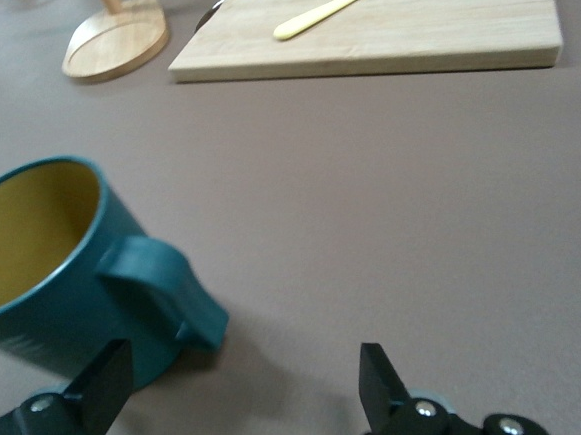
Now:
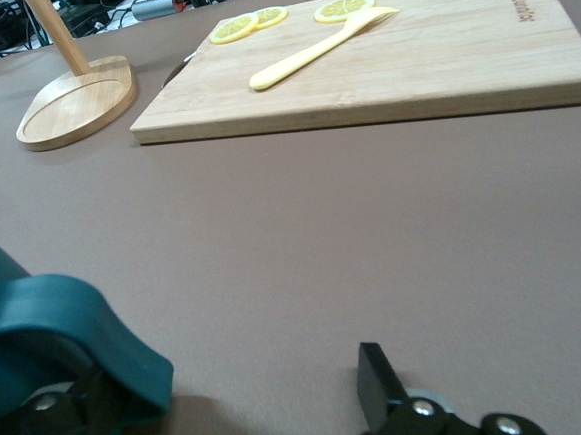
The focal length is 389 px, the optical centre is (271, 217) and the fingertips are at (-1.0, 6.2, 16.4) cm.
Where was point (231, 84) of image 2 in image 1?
[257, 32]
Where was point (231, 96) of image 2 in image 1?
[257, 44]
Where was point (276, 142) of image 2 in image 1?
[294, 87]
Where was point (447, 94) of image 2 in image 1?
[437, 53]
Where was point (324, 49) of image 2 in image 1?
[340, 5]
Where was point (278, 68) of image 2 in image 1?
[299, 21]
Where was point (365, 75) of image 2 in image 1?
[373, 32]
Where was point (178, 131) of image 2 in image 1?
[211, 72]
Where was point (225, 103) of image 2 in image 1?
[252, 50]
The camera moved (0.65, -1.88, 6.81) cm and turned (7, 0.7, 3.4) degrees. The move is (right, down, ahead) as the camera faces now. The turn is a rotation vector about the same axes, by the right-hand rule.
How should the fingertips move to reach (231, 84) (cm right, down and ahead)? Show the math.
Match in image 1: (257, 32)
Lens distortion: small
Corrected for the turn = (257, 32) rotated by (-7, -0.7, -3.4) degrees = (244, 88)
Disparity in x = 244 - 231 = 13 px
Pixels from centre = 244 - 271 = -27 px
Depth = (focal length * move right - pixels from centre * move ahead) / disparity = (389 * 0.65 - (-27) * 6.81) / 13 = (252.85 - (-183.87)) / 13 = 436.72 / 13 = 33.6 cm
Right of the camera = (x - centre x) * depth / focal length = (231 - 271) * 33.6 / 389 = -3.5 cm
Down from the camera = (y - centre y) * depth / focal length = (84 - 217) * 33.6 / 389 = -11.5 cm
From the fingertips = (right, down, depth) - fingertips = (-3.5, -11.5, 33.6) - (-1.0, 6.2, 16.4) = (-2.5, -17.7, 17.2) cm
If I closed now, would that point be between the fingertips? no
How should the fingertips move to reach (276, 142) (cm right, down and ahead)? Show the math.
Match in image 1: (294, 87)
Lens distortion: small
Corrected for the turn = (294, 87) rotated by (-7, -0.7, -3.4) degrees = (282, 137)
Disparity in x = 282 - 276 = 6 px, too small to triangulate
Depth ~ 28.5 cm
Right of the camera = (x - centre x) * depth / focal length = (276 - 271) * 28.5 / 389 = 0.4 cm
Down from the camera = (y - centre y) * depth / focal length = (142 - 217) * 28.5 / 389 = -5.5 cm
From the fingertips = (right, down, depth) - fingertips = (0.4, -5.5, 28.5) - (-1.0, 6.2, 16.4) = (1.4, -11.7, 12.1) cm
If I closed now, would that point be between the fingertips? no
